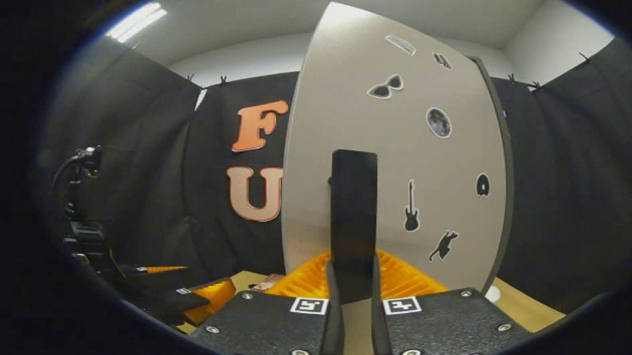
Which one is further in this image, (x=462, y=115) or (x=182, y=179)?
(x=182, y=179)

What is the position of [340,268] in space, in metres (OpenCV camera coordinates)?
(0.013, 0.066, 0.124)

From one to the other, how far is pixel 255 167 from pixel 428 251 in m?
0.55

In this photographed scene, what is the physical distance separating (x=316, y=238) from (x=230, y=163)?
53.7 centimetres

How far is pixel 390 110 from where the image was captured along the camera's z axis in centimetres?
14.2

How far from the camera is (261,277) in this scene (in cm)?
39.9

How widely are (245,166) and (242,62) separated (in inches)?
44.93

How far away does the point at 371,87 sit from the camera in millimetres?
139

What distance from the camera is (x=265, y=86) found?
621mm

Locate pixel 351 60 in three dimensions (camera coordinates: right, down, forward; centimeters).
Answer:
(2.3, -10.1, 13.9)

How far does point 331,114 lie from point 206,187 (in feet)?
1.81

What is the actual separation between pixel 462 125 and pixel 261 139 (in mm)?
557

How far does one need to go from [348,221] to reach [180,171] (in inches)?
23.44

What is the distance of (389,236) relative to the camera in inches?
5.52

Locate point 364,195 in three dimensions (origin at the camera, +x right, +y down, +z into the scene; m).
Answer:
(0.029, 0.013, 0.125)

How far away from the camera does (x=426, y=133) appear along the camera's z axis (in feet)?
0.49

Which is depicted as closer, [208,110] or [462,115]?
[462,115]

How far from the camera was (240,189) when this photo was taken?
0.60 meters

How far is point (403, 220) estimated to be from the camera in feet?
0.47

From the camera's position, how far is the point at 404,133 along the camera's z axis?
0.14m

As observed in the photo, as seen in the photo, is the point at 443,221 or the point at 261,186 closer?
the point at 443,221
